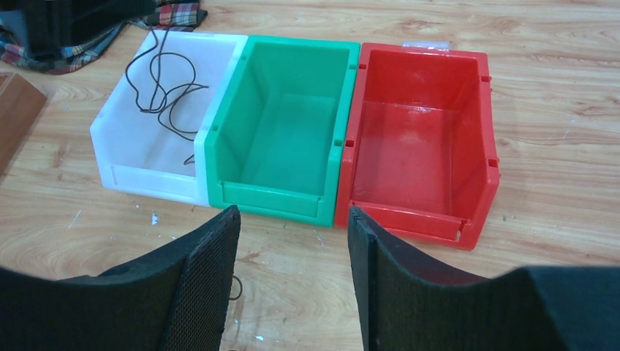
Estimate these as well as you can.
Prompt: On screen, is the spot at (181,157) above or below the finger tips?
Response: Above.

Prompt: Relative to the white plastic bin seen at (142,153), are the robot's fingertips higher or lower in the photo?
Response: Lower.

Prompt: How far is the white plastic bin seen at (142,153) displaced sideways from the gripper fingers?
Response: 18.4 cm to the left.

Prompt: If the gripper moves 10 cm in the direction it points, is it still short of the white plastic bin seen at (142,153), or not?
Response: Yes.

